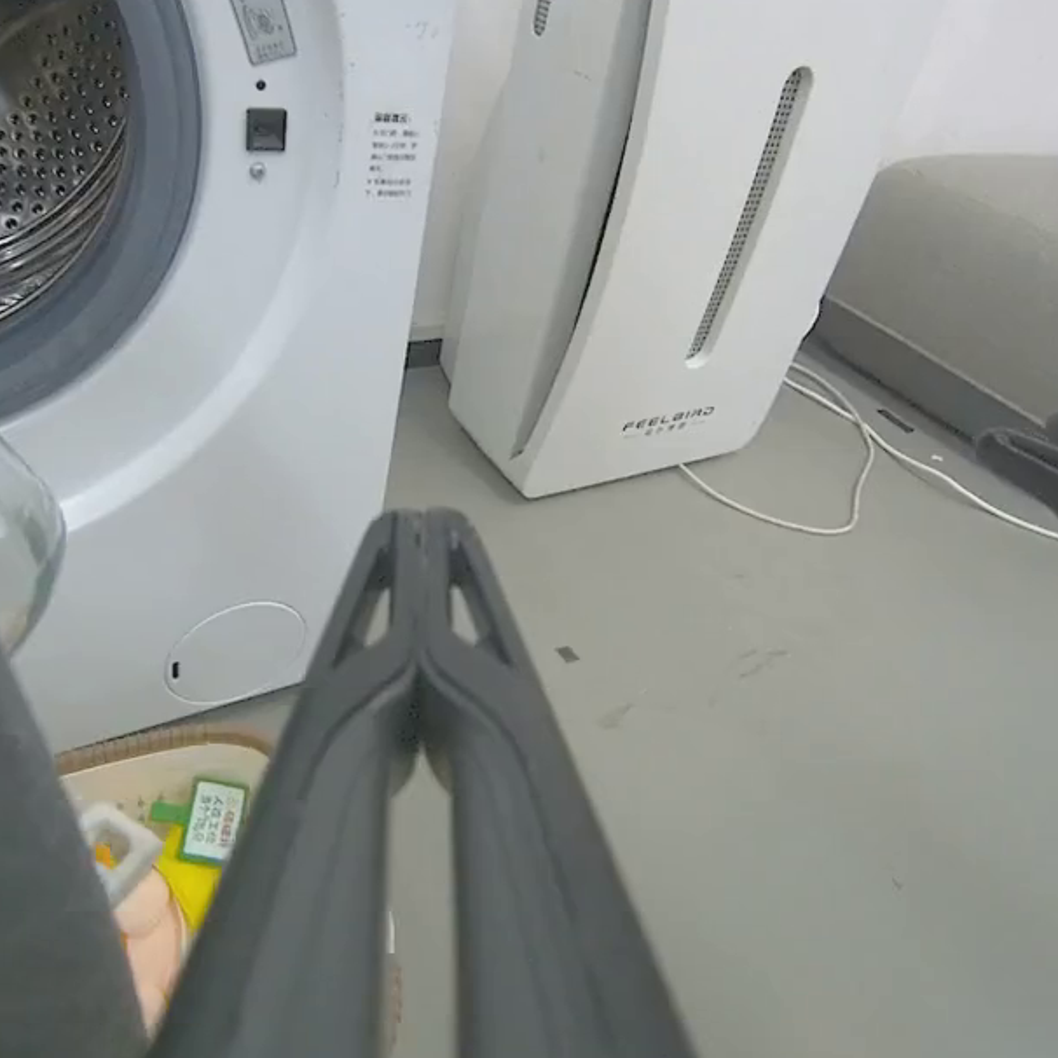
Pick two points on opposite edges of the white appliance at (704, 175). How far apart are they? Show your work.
Actual size ≈ 40.9 cm
Edges: (492, 126), (856, 210)
Apparent size = √((856 − 492)² + (210 − 126)²) = 374 px
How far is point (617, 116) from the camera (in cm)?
76.5
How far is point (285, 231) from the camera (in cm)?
49.8
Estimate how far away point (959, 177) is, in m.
1.256
